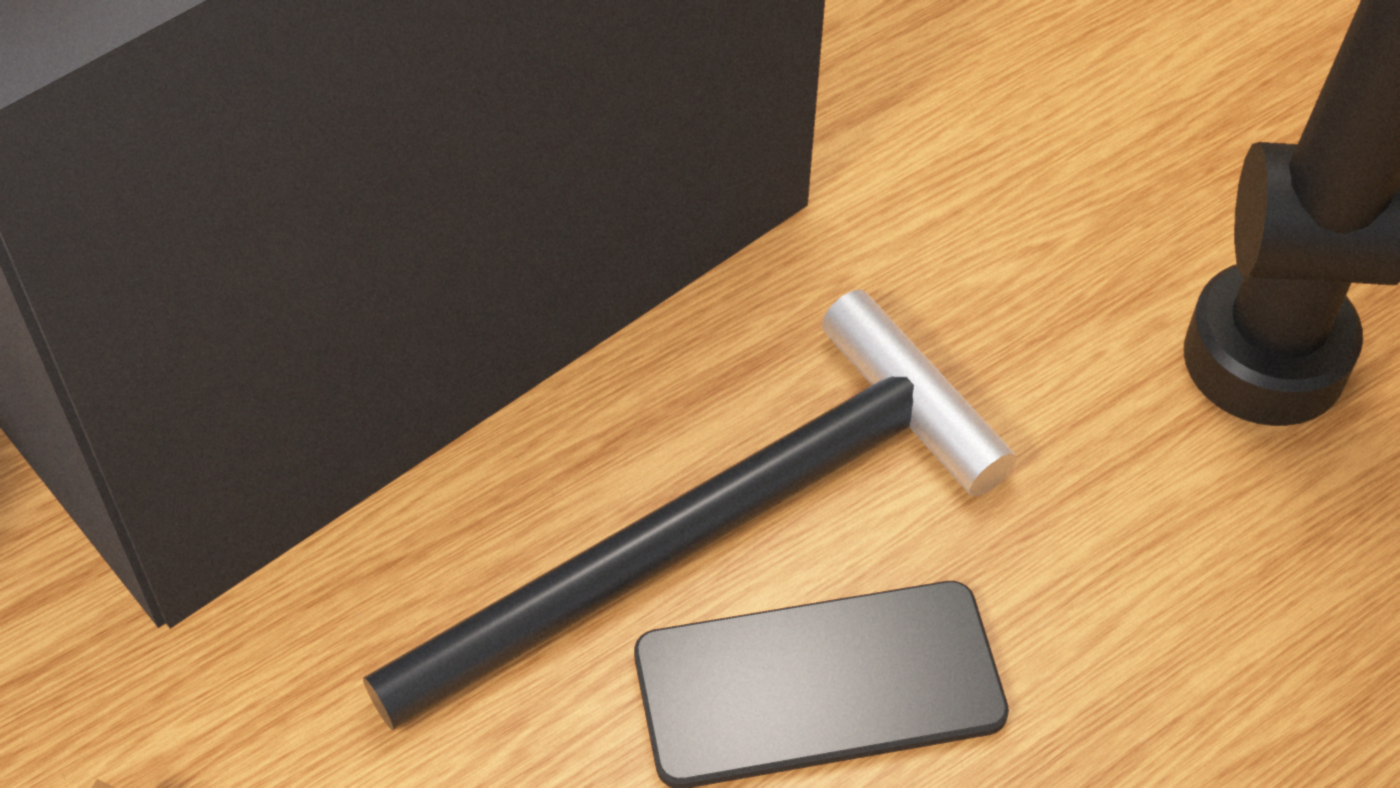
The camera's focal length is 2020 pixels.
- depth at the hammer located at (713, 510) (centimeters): 87.2
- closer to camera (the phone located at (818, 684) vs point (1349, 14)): phone located at (818, 684)
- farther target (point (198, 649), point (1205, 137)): point (1205, 137)
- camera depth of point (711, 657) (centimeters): 84.9
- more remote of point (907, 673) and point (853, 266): point (853, 266)
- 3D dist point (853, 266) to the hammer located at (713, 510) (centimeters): 17.0
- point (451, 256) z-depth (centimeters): 82.4
